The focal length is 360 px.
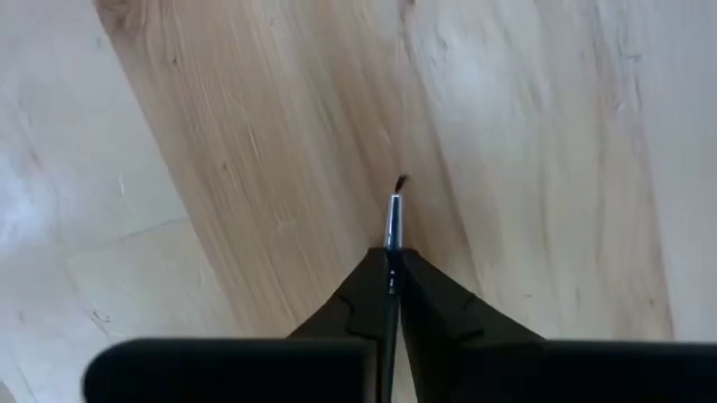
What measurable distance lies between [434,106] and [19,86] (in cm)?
9.5

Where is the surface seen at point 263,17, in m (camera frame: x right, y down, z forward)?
(-0.021, -0.040, 0.078)

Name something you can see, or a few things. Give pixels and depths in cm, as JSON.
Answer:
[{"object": "silver ferrule", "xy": [392, 219], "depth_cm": 9.1}]

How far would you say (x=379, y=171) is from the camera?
0.087 metres

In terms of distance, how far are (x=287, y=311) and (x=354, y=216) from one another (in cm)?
3.3

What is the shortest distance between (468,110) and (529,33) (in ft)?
0.065

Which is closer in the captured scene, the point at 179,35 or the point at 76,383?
the point at 179,35

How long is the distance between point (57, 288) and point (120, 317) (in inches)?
0.71

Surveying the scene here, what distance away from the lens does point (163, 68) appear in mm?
82

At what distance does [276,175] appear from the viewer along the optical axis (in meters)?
0.088

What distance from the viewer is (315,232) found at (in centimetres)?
9.3

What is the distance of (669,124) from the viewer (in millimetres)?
82

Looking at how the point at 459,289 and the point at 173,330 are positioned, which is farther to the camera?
the point at 173,330

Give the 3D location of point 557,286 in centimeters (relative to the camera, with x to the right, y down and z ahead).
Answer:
(5.2, 2.2, 9.5)

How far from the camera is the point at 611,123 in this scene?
83 millimetres

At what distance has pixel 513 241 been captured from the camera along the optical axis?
92 millimetres

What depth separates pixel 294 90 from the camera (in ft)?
0.270
